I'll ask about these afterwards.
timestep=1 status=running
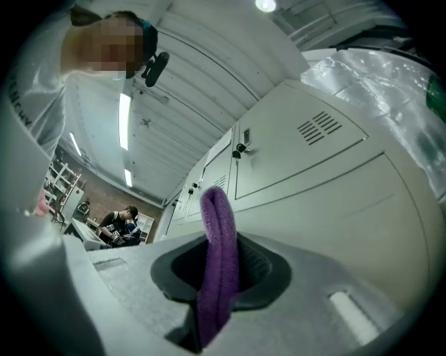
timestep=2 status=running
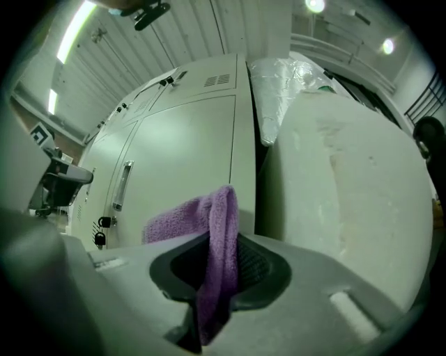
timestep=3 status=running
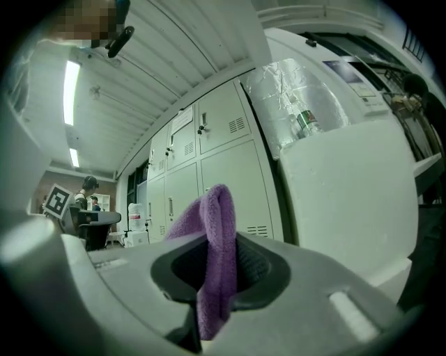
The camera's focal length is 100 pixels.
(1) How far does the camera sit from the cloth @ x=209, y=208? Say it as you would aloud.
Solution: nine centimetres
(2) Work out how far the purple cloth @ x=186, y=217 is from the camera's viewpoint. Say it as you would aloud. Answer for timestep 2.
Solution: twelve centimetres
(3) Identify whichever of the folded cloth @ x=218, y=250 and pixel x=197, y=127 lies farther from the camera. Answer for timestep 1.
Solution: pixel x=197, y=127
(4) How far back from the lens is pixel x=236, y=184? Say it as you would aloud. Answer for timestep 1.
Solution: twenty-six centimetres
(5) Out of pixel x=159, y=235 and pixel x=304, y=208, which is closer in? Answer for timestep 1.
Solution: pixel x=304, y=208
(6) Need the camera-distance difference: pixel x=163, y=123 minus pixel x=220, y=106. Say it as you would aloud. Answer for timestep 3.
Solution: one hundred fourteen centimetres
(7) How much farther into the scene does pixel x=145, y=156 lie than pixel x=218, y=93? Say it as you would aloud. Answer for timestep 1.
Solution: one hundred seventeen centimetres
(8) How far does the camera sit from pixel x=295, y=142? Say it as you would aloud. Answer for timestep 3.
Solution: twenty-six centimetres
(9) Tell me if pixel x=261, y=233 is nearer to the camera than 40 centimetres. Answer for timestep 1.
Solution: yes
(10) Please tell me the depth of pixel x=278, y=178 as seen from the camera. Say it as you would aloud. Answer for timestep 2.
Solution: sixteen centimetres
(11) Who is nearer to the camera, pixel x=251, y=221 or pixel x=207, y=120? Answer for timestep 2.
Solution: pixel x=251, y=221
